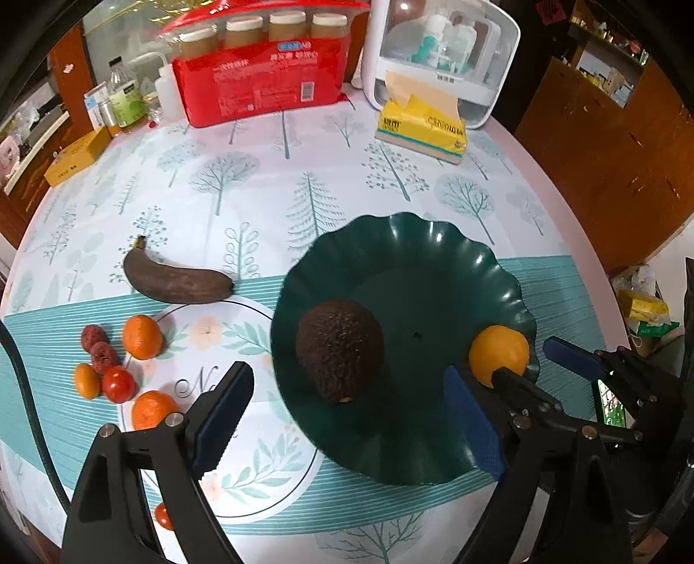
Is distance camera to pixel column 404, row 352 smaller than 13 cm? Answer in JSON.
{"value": false}
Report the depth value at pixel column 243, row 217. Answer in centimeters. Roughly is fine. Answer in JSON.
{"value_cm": 26}
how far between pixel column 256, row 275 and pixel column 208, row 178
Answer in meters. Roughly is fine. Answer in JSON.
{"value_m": 0.17}
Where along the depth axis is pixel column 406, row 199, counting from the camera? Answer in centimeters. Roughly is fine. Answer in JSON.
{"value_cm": 30}
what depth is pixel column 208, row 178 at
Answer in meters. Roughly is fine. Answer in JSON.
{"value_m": 0.29}
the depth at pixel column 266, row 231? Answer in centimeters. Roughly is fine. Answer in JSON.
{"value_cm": 26}
